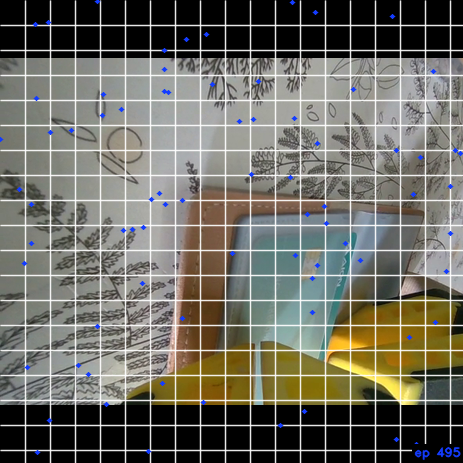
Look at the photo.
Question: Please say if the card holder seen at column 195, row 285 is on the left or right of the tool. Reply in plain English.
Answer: Should be left.

